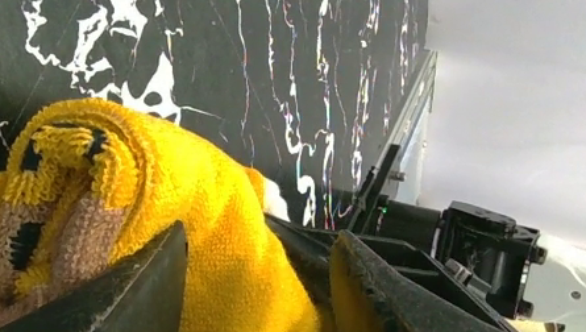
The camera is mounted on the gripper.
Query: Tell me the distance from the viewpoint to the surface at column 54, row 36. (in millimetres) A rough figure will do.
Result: Approximately 137 millimetres
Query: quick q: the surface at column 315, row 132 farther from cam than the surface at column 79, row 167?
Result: Yep
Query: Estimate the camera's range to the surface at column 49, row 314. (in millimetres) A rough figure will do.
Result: Approximately 86 millimetres
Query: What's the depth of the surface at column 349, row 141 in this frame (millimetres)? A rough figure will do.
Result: Approximately 430 millimetres
